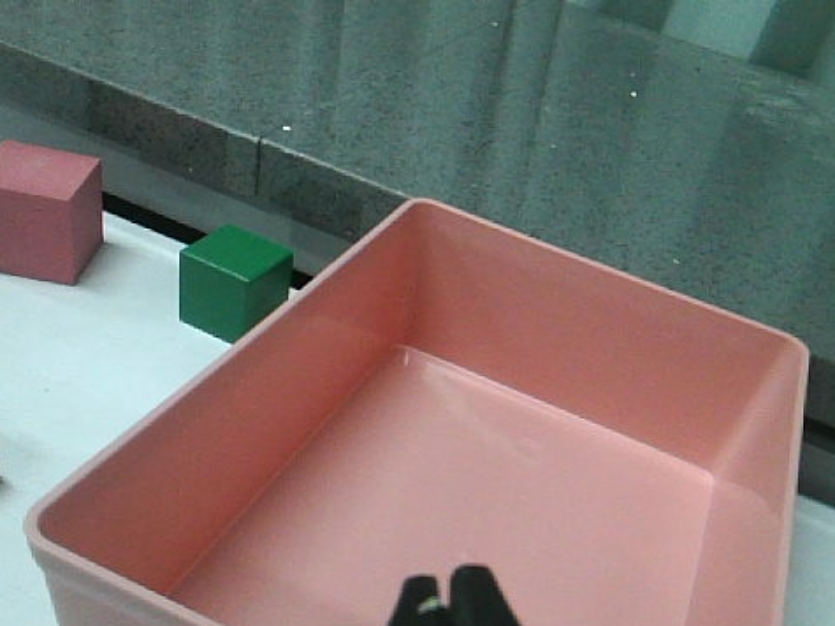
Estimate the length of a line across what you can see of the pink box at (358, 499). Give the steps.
Real size ≈ 26.1 cm
Endpoints: (74, 473), (790, 539)
Apparent size = √((790 − 74)² + (539 − 473)²) = 719 px
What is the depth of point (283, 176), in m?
0.549
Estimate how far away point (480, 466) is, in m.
0.479
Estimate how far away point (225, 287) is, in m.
0.512
